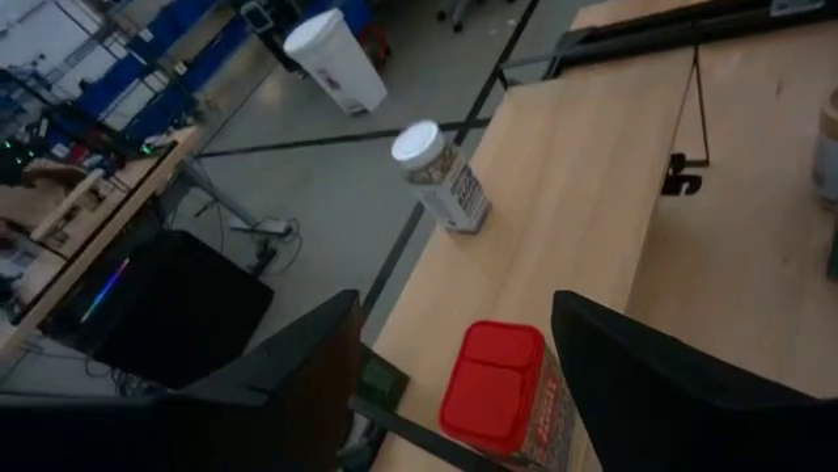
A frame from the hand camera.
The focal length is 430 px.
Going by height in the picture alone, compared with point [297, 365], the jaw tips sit higher.
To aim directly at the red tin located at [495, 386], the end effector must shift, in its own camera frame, down.
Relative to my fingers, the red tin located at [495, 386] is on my right.
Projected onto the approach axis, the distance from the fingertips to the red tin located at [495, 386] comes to 0.081 m.
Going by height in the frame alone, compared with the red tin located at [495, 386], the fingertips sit higher.
